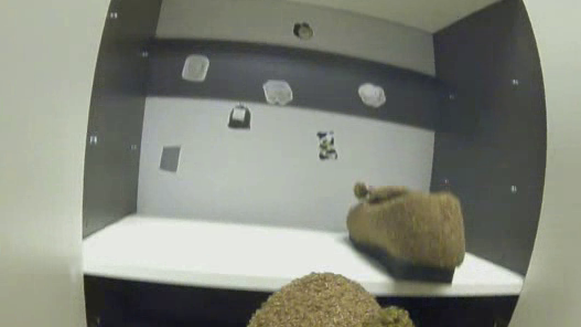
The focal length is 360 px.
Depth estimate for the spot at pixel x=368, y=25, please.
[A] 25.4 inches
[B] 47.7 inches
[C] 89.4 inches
[A] 25.4 inches
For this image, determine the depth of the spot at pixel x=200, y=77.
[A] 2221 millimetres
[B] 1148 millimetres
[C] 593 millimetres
[C] 593 millimetres
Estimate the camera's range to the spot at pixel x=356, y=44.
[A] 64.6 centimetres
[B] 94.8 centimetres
[A] 64.6 centimetres
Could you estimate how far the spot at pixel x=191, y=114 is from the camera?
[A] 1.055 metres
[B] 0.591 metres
[B] 0.591 metres
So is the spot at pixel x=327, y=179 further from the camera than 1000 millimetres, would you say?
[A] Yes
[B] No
[B] No
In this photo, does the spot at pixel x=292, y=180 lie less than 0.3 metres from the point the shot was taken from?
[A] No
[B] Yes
[A] No
